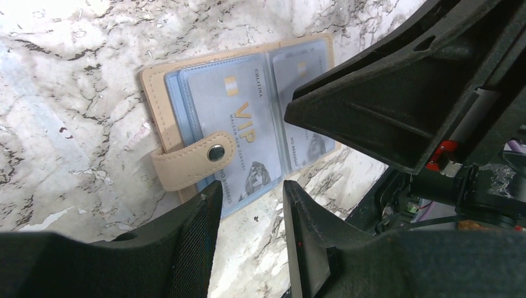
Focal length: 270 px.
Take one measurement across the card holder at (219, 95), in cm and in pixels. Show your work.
Physical span ≈ 10.0 cm
Edges: (232, 52), (260, 196)
Apparent span = sqrt((260 - 232)^2 + (196 - 52)^2) = 147 px
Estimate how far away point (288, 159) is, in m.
0.215
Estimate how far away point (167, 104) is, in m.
0.146
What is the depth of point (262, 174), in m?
0.194
